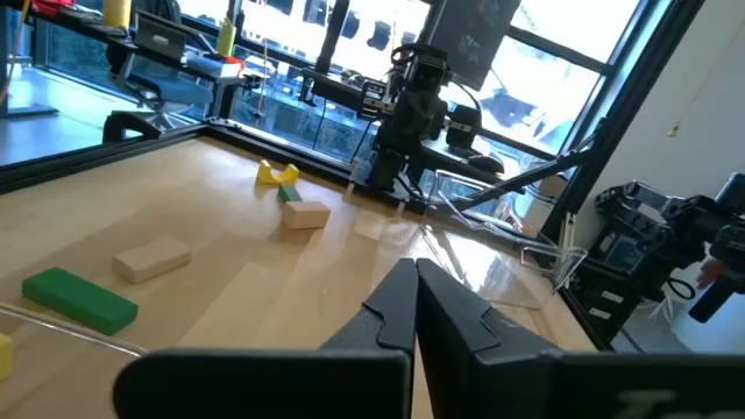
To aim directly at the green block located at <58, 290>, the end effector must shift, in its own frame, down.
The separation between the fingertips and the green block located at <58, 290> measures 304 millimeters.
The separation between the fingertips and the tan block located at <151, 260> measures 324 millimeters.
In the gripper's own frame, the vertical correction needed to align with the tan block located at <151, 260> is 104 millimeters down.
